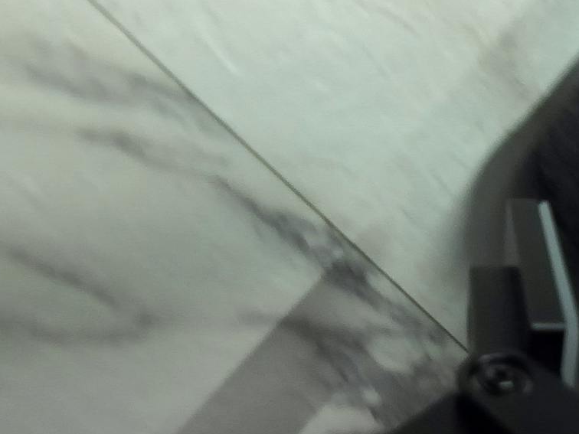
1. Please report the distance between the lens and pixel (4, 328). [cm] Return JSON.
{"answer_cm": 14.8}
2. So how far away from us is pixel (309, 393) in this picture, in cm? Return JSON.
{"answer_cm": 19.3}
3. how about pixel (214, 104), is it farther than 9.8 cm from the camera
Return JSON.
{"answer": true}
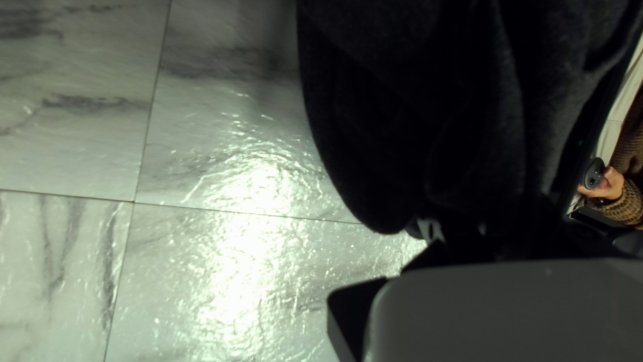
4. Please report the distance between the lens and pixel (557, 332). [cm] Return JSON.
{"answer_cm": 6.2}
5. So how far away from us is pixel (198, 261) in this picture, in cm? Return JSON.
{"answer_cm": 17.9}
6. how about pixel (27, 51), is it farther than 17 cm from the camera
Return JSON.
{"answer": false}
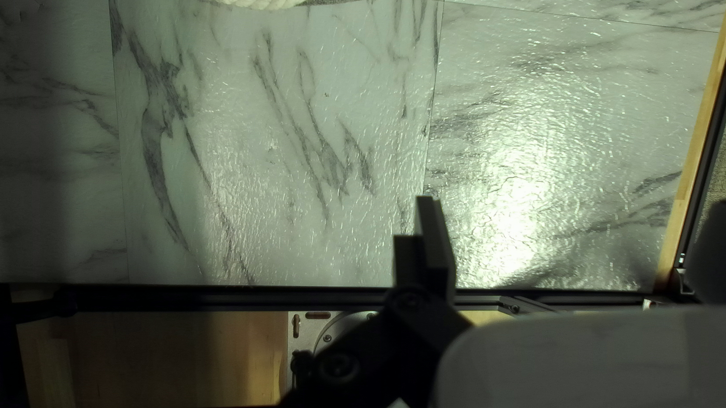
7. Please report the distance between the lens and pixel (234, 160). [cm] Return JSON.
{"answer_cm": 46.7}
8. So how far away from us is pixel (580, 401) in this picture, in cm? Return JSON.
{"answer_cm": 6.0}
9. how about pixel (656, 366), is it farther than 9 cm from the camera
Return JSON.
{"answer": false}
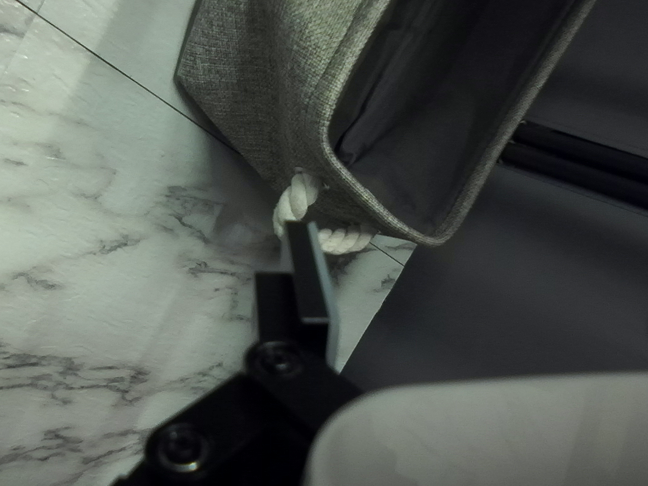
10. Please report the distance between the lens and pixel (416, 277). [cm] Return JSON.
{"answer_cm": 68.4}
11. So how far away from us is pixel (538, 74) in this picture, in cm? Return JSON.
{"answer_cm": 45.2}
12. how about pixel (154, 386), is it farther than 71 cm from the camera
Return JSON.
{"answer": false}
